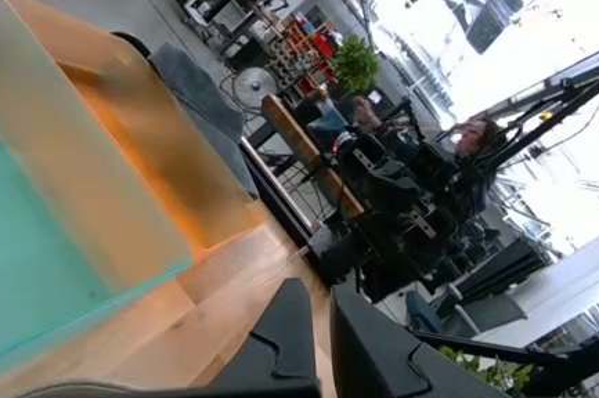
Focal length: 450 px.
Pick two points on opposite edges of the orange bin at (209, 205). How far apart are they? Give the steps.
Actual size: about 27.9 cm
Edge pixels: (65, 14), (231, 237)
Size in the image = sqrt((231 - 65)^2 + (237 - 14)^2) = 278 px
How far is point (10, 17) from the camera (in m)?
0.338
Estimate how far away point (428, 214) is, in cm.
59.1
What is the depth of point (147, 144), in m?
0.521
